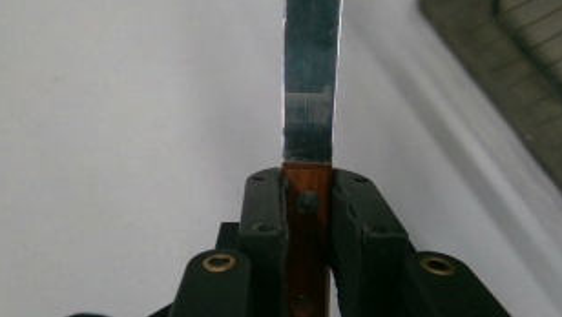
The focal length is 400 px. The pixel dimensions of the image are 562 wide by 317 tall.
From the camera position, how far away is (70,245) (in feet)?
0.481

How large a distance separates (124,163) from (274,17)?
92mm

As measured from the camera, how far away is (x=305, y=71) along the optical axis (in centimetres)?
8.5

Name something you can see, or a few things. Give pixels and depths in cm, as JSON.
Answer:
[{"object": "knife", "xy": [312, 62], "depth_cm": 8.5}]

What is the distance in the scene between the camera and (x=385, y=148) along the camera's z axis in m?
0.161

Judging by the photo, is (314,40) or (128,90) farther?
(128,90)

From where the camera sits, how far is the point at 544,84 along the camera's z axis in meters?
0.145

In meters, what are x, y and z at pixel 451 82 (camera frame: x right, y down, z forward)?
(0.072, -0.032, 0.171)

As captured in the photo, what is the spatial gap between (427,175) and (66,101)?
0.153m

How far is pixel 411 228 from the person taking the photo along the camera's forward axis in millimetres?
150

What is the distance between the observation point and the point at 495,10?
5.78 inches

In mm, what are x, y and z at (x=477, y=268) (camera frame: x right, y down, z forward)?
(72, 41, 146)

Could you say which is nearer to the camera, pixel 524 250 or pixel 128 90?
pixel 524 250

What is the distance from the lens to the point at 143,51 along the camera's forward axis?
6.89 inches

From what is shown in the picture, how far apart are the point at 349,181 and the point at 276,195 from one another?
1.8 cm

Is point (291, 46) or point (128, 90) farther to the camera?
point (128, 90)

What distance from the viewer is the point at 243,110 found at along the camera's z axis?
166mm

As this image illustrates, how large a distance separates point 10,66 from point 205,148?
0.099 metres
